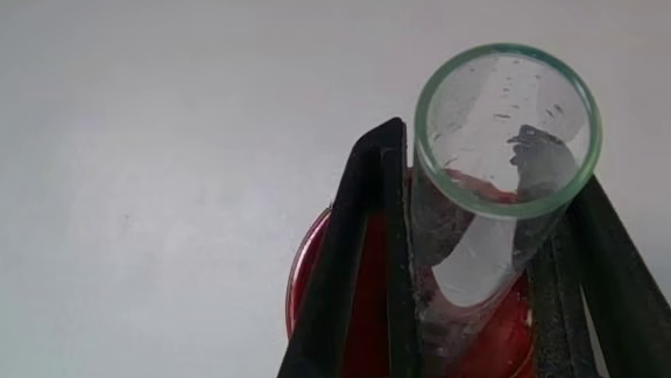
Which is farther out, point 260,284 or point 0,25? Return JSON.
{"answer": "point 0,25"}

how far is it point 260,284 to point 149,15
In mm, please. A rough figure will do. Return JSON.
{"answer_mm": 145}

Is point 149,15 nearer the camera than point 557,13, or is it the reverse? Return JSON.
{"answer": "point 557,13"}

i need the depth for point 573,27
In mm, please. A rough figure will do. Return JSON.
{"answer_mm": 320}

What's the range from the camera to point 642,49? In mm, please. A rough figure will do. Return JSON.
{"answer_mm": 311}

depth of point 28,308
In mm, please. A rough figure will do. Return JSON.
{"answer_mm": 357}

